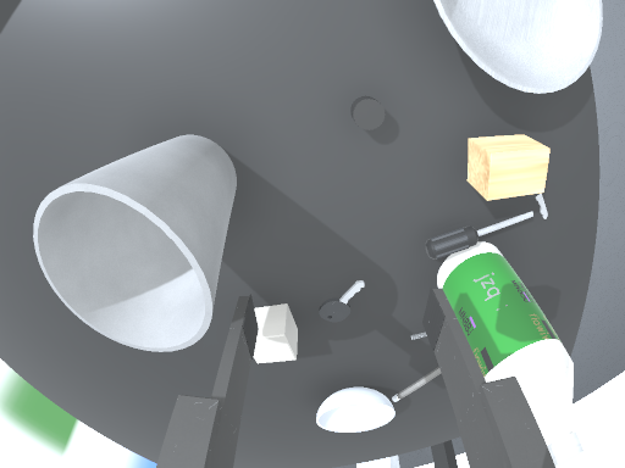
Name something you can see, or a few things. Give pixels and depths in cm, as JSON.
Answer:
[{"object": "block", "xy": [507, 166], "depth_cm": 15.8}, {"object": "cube", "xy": [275, 334], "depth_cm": 23.1}, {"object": "pencil", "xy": [416, 384], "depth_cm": 33.1}, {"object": "screwdriver", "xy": [464, 238], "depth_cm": 20.5}, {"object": "cup", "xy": [133, 254], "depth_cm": 16.4}, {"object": "key", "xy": [339, 306], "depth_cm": 25.6}]

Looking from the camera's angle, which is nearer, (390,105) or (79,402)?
(390,105)

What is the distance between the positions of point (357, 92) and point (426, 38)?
0.181 ft

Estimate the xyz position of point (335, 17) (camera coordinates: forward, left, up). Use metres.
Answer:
(0.144, -0.013, 0.122)

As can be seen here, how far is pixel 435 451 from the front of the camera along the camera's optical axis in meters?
1.477

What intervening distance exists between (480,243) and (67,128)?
0.334 m

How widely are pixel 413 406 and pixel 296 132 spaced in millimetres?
396

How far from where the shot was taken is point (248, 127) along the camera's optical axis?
0.591ft

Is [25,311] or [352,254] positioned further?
[25,311]

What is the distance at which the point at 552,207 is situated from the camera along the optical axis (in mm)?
207

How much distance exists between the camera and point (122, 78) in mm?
158

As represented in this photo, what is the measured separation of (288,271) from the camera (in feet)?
0.788

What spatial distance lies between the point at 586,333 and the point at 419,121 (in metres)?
2.835

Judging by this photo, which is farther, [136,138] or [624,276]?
[624,276]

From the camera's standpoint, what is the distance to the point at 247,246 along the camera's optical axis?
228mm

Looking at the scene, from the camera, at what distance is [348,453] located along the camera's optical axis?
0.494 metres

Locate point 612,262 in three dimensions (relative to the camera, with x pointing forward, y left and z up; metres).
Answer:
(1.344, -1.964, -0.188)

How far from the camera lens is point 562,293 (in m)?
0.263
